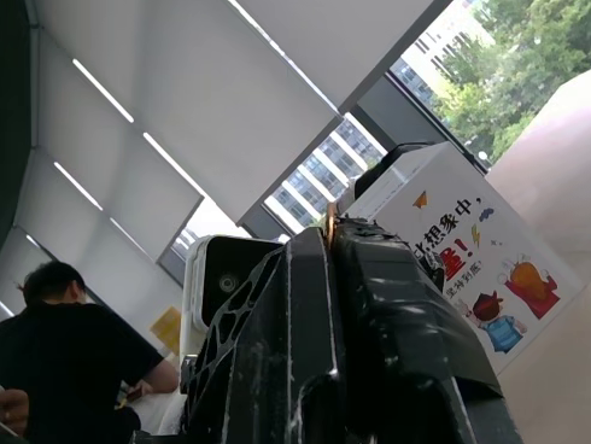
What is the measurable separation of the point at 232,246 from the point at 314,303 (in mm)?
134

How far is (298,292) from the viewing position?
66 mm

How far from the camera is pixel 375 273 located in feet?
0.226

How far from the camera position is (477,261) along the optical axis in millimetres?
345

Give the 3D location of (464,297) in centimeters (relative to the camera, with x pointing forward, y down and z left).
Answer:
(34.6, 5.4, -12.2)

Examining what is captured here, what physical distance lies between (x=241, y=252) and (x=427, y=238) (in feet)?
0.630

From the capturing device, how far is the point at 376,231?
86mm

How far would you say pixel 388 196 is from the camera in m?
0.358

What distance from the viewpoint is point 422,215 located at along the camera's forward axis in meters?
0.347

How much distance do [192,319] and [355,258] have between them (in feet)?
0.432

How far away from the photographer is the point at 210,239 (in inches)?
7.62

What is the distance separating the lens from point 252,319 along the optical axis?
6.7cm

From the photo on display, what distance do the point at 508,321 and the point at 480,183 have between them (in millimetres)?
100

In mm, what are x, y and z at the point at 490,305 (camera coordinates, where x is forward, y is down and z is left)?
(344, 60, -139)

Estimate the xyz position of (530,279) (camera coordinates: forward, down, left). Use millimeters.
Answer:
(342, 40, -166)

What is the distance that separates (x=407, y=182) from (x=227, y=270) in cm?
19.9

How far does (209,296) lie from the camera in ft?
0.612

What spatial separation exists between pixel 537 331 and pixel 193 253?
10.43 inches
